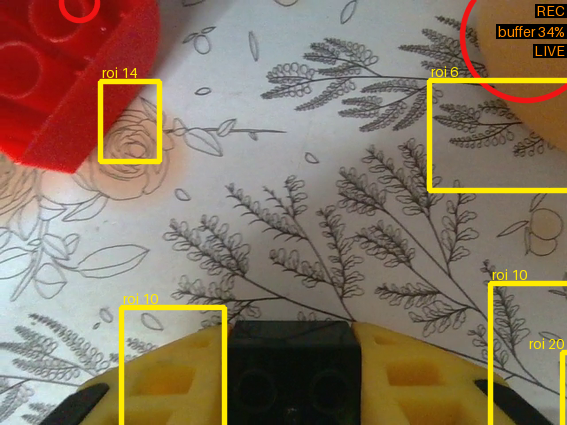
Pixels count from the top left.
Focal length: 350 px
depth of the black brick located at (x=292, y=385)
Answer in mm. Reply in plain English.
About 79 mm.
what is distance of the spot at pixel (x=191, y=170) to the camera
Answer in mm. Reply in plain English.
Its depth is about 97 mm.
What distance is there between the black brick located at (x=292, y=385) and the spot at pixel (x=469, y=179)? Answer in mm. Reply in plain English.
It's about 72 mm.
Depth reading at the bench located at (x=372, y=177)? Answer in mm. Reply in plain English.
The bench located at (x=372, y=177) sits about 97 mm away.
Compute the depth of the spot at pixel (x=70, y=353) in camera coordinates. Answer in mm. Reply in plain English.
Estimated at 97 mm.
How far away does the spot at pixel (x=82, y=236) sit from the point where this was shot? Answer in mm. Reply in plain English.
About 97 mm.
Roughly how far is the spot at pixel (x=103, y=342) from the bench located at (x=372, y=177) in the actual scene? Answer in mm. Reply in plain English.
89 mm
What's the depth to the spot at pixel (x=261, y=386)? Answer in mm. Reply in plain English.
Looks like 79 mm.
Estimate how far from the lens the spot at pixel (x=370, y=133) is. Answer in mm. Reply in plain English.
Approximately 97 mm.
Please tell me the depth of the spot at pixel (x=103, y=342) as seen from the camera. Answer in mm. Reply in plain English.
Somewhere near 97 mm.
